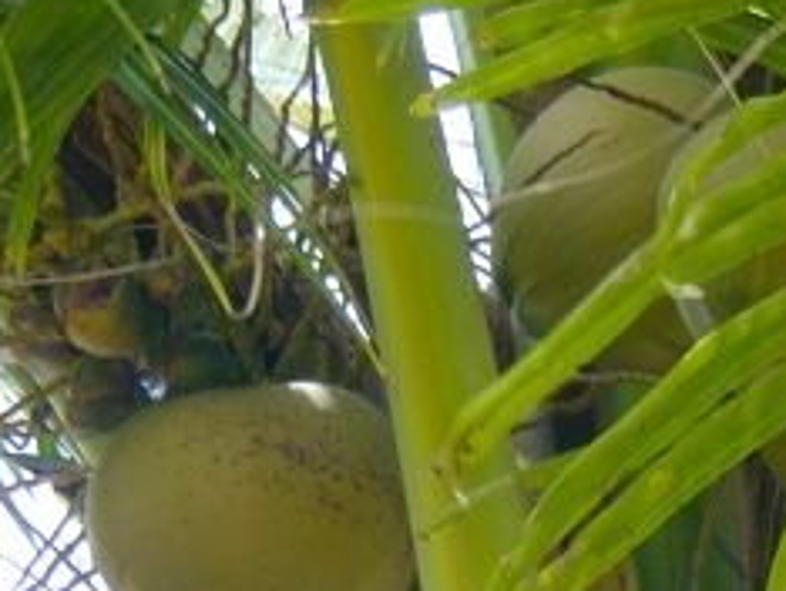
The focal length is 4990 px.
Prompt: What's the camera depth reading for the rounded coconut fruit at (x=253, y=532)? Measure in m. No need to be exact. Just the number.
Response: 3.1

